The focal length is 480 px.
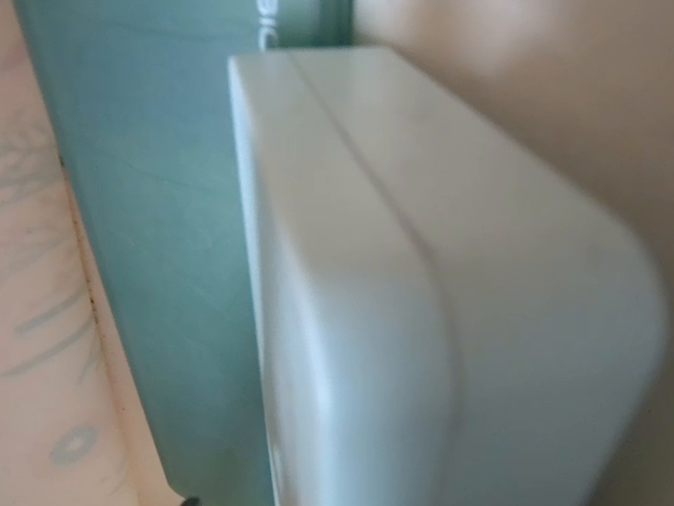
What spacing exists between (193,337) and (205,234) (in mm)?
33

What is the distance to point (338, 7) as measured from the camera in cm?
7.4

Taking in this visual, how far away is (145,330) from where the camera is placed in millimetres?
129

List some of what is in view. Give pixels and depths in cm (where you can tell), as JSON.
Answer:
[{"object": "pale case", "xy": [419, 320]}, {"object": "teal case", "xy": [146, 173], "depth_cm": 9.9}]

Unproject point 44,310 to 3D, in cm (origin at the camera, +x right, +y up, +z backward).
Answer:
(-9.1, -1.7, -14.4)

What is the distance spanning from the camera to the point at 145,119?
9.2 centimetres

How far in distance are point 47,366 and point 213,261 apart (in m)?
0.085

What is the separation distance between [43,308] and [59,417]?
40 mm

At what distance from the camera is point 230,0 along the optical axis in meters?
0.075

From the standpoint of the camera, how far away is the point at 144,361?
13.6 centimetres

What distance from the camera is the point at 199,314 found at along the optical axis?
0.384 ft

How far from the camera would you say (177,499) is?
207mm

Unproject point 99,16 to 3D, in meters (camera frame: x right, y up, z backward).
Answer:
(-0.043, 0.040, -0.085)

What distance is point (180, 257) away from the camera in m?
0.109
